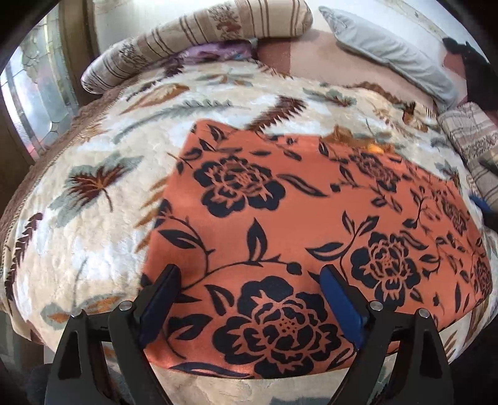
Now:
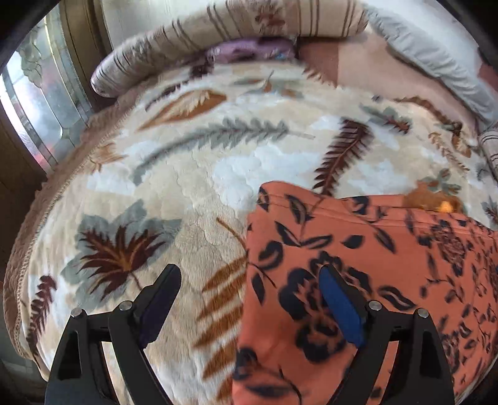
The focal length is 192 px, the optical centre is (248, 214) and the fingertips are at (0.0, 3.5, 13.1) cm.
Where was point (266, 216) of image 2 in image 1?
[193, 136]
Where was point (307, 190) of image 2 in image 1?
[226, 125]
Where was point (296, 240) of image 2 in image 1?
[212, 148]
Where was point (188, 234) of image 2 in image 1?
[146, 162]
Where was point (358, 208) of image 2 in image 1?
[271, 137]
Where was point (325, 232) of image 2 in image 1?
[237, 146]
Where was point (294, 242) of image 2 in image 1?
[211, 149]
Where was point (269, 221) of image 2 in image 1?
[194, 138]
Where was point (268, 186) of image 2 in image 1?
[198, 122]
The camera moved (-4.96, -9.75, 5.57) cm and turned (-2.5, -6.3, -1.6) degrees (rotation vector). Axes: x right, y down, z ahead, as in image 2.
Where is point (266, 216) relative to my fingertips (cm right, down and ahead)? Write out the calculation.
Same point in image 1: (193, 136)
Lens distortion: too large to triangulate
Estimated depth ~ 13.9 cm
Right of the camera = (x - centre x) * depth / focal length = (266 - 248) * 13.9 / 192 = 1.3 cm
Down from the camera = (y - centre y) * depth / focal length = (216 - 214) * 13.9 / 192 = 0.1 cm
From the fingertips = (right, down, depth) - fingertips = (1.3, 0.1, 13.9) - (0.0, 3.5, 13.1) = (1.3, -3.4, 0.8) cm
Would closing now pinch that exact spot? no
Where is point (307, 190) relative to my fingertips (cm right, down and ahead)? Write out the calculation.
Same point in image 1: (226, 125)
Lens distortion: too large to triangulate
Estimated depth ~ 15.2 cm
Right of the camera ~ 4.9 cm
Down from the camera ~ -1.9 cm
From the fingertips = (right, down, depth) - fingertips = (4.9, -1.9, 15.2) - (0.0, 3.5, 13.1) = (4.9, -5.4, 2.1) cm
Would closing now pinch that exact spot? no
